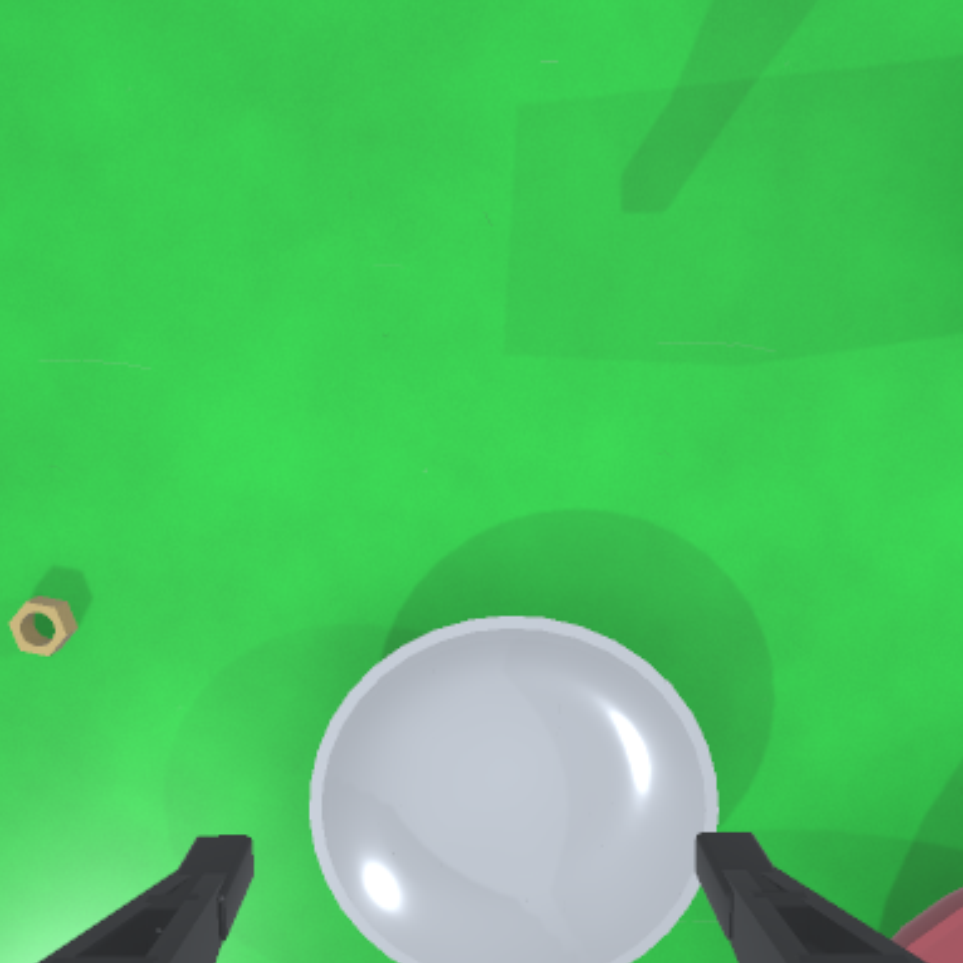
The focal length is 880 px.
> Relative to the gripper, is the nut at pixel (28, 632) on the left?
yes
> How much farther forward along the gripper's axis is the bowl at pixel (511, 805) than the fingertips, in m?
0.083 metres
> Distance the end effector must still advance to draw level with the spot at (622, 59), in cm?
8.6 centimetres
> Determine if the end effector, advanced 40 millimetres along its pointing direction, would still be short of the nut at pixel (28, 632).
yes
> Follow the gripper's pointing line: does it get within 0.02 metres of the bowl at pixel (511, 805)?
no
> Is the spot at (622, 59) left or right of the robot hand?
right
